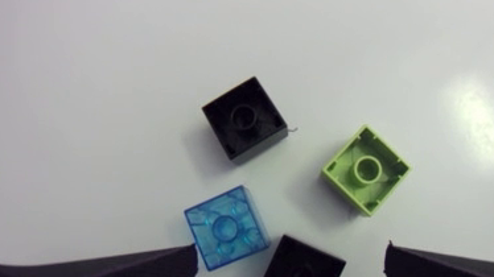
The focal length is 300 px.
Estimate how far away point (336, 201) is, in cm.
15.6
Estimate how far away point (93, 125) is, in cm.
16.8
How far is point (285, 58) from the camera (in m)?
0.168
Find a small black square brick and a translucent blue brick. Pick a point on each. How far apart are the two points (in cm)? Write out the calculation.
Small black square brick: at (304, 271), depth ~ 13.3 cm
Translucent blue brick: at (227, 228), depth ~ 13.6 cm
Offset across the image ~ 4.0 cm
Depth offset = 13.6 - 13.3 = 0.3 cm
Distance = sqrt(offset across the image**2 + depth offset**2) = sqrt(4.0**2 + 0.3**2) = 4.0 cm
